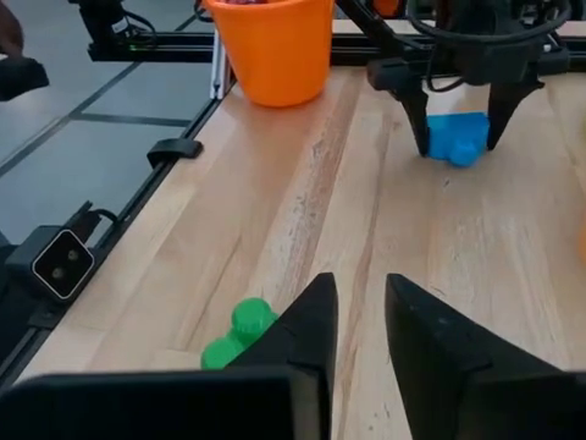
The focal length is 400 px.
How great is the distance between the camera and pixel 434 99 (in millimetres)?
484

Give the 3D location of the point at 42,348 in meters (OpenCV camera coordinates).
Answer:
(-0.182, 0.094, 0.301)

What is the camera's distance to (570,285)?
0.28m

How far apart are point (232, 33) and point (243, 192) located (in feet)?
0.59

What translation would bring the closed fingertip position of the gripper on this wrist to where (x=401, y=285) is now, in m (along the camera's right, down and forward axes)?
(0.007, -0.003, -0.013)

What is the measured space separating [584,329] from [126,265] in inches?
14.01

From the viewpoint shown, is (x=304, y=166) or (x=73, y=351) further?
(x=304, y=166)

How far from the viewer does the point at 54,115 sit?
2.27m

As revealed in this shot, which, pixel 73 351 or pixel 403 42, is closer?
pixel 73 351

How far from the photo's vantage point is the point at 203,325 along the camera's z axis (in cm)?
29.8

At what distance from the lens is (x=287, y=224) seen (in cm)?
36.2

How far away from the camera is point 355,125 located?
1.523 feet

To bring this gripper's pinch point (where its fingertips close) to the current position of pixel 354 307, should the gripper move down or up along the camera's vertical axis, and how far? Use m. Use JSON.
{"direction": "down", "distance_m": 0.046}

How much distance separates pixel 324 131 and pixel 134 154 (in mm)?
1665

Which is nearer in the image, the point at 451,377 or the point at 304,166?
the point at 451,377

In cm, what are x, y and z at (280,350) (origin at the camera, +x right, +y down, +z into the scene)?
(-0.2, 2.1, 6.5)

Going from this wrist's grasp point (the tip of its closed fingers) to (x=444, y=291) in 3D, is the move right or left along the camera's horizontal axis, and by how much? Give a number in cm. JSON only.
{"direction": "right", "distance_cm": 9.6}

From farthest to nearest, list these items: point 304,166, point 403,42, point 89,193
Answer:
point 89,193, point 403,42, point 304,166

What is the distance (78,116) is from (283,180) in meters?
2.22

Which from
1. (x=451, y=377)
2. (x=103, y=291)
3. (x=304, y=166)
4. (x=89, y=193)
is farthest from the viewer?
(x=89, y=193)

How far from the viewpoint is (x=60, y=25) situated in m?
3.32

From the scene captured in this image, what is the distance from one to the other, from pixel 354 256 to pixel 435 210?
0.09m

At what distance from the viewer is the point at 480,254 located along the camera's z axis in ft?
1.01

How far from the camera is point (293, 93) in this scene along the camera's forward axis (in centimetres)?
48.9

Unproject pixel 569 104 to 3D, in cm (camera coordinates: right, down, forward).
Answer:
(32.9, -13.7, 44.3)

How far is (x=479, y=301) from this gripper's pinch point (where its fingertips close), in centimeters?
21.2

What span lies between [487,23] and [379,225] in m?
0.18
